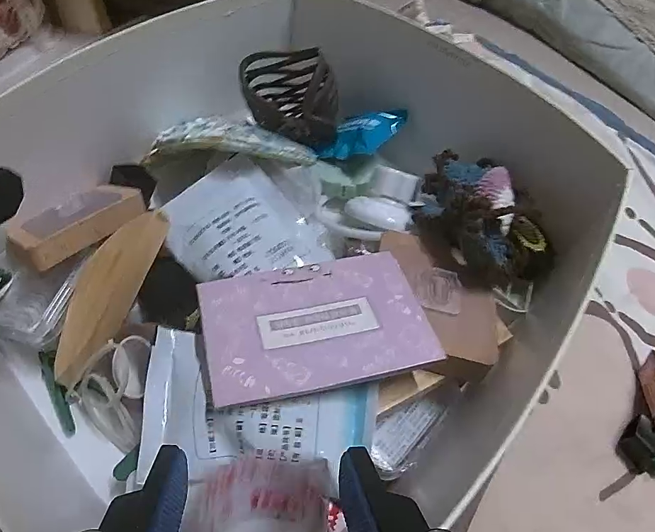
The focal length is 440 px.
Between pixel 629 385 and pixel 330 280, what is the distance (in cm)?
21.7

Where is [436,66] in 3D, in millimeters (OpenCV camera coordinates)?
(73, -132, 259)

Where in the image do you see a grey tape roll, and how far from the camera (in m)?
[262,518], 0.145 m

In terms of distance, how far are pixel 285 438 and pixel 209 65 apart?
24.9 centimetres

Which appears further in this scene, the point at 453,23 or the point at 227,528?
the point at 453,23

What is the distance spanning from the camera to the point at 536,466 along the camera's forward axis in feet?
0.654

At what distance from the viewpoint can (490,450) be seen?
0.354ft

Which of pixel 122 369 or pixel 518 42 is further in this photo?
pixel 518 42

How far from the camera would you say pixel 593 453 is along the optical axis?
8.15 inches

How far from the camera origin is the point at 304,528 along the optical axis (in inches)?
5.66

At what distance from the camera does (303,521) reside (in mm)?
145

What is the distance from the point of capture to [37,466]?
0.415 ft

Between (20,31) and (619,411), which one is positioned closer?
(619,411)

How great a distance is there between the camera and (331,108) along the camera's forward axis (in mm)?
288

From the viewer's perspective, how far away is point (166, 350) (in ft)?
0.573

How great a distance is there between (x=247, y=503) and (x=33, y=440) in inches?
3.85

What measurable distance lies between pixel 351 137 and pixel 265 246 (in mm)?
122

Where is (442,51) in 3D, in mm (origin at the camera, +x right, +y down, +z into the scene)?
(76, -139, 250)

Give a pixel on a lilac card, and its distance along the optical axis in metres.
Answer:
(310, 327), 0.177 metres
